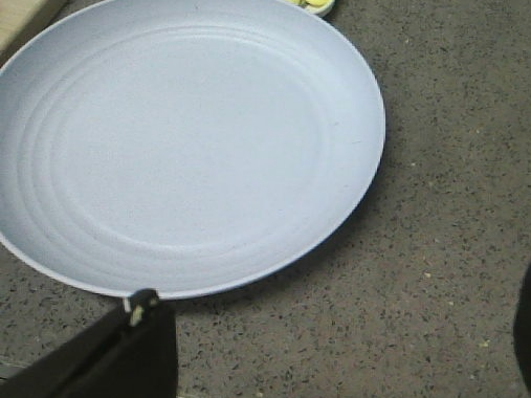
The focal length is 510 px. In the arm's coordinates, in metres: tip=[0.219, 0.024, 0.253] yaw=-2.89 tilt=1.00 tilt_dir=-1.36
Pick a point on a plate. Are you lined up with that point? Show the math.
Plate: at (192, 132)
Where the gripper would land if lowered straight down: below the image
Offset right in the image: about -0.084 m
Offset up in the image: about 0.171 m
Image right, in the arm's axes = (cos(yaw), sin(yaw)) = (cos(-2.89), sin(-2.89)) = (-0.969, -0.249)
Image up, in the arm's axes = (-sin(yaw), cos(yaw)) = (0.249, -0.969)
Move = offset right * image right + offset up * image up = -0.084 * (-0.969, -0.249) + 0.171 * (0.249, -0.969) = (0.124, -0.145) m
Goal = tip + move = (0.219, 0.024) + (0.124, -0.145) = (0.343, -0.121) m
Distance to move = sqrt(0.124^2 + (-0.145)^2) = 0.191 m
Lined up (within 0.02 m)? 0.191 >= 0.02, so no
